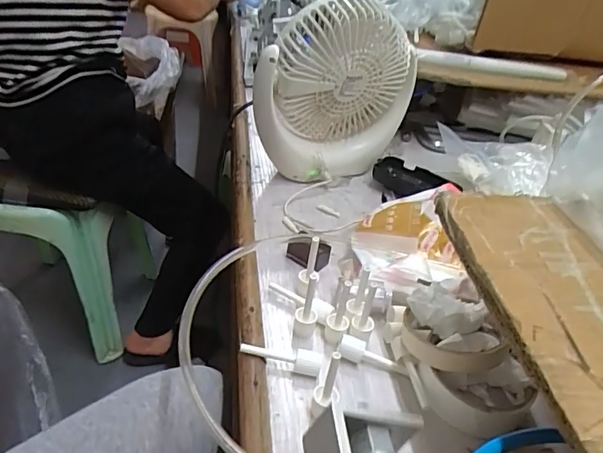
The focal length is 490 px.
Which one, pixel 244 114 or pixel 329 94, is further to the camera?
pixel 244 114

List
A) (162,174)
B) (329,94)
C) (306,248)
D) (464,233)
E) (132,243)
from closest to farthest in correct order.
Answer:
(464,233) < (306,248) < (329,94) < (162,174) < (132,243)

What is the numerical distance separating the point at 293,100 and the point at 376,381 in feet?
1.064

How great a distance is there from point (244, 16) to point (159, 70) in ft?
1.107

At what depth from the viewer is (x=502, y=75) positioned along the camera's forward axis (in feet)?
2.253

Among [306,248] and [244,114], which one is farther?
[244,114]

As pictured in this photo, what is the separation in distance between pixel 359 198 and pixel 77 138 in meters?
0.663

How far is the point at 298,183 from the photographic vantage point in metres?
0.617

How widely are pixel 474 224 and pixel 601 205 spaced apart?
93 mm

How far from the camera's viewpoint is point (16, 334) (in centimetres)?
79.0

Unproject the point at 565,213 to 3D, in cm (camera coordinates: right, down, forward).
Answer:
(19.4, -0.9, 36.0)

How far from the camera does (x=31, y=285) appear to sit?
144.2cm

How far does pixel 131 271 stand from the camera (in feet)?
4.793

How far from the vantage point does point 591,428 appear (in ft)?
0.696

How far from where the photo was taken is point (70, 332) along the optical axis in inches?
47.97

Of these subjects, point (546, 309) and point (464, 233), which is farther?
point (464, 233)

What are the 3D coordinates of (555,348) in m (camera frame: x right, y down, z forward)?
(0.130, 0.062, 0.251)

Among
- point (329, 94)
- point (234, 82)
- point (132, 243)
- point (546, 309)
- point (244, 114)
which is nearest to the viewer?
point (546, 309)

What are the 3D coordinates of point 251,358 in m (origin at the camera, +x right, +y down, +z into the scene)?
(-0.040, 0.104, 0.387)

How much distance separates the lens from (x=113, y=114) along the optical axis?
38.82 inches

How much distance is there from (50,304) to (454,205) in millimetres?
1396

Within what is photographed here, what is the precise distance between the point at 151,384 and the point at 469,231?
0.966 ft

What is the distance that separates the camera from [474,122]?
0.826 metres
